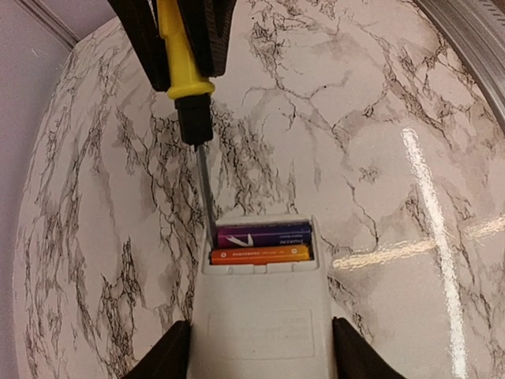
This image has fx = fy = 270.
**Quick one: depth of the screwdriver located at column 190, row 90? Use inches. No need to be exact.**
Looks like 3in.

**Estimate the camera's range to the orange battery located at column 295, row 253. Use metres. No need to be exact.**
It's roughly 0.11m from the lens.

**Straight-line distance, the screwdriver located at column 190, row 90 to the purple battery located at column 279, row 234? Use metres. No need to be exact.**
~0.07m

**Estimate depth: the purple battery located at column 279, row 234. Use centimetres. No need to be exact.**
I'd estimate 12cm.

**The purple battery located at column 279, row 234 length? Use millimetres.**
Roughly 42mm.

